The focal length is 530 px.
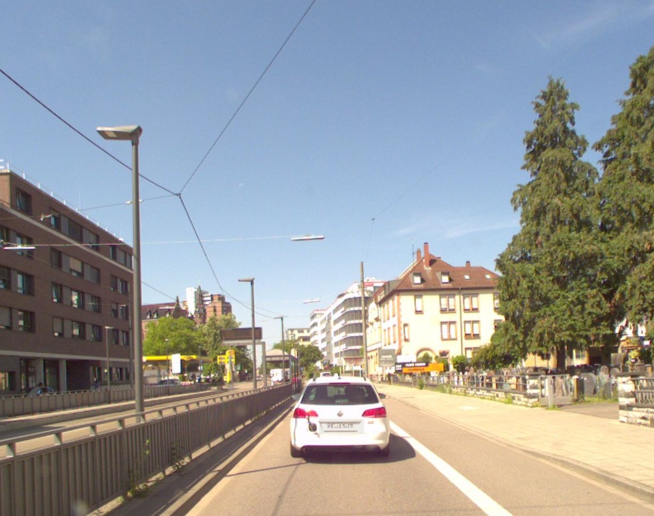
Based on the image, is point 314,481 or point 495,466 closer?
point 314,481

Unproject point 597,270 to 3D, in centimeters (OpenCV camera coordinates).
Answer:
(1311, 70, 2640)

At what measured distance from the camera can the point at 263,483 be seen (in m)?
6.90

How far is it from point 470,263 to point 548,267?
46188 mm

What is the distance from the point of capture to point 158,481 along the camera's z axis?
6386 millimetres

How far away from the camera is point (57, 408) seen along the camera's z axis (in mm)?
25614

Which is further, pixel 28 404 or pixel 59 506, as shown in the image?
pixel 28 404

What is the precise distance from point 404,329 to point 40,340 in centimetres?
3994

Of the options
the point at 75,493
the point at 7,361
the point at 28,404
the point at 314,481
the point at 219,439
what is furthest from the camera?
the point at 7,361

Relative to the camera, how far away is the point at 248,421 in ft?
49.6

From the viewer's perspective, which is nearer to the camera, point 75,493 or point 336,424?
point 75,493

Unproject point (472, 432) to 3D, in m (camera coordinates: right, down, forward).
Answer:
(3.52, 4.13, 12.35)

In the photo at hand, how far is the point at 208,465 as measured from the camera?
7796mm

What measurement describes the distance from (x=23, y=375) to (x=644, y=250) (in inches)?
1875

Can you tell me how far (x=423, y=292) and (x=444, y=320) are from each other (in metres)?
4.37

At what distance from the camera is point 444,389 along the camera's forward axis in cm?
3016

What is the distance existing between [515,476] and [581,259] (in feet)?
73.2

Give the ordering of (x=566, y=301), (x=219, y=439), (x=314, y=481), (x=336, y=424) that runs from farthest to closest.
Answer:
1. (x=566, y=301)
2. (x=219, y=439)
3. (x=336, y=424)
4. (x=314, y=481)

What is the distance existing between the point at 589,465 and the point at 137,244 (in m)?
6.95

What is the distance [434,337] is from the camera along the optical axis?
6543cm

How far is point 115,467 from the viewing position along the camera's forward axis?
550 centimetres

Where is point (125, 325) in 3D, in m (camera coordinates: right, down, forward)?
(-23.09, 7.61, 60.60)

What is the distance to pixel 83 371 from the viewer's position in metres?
50.3
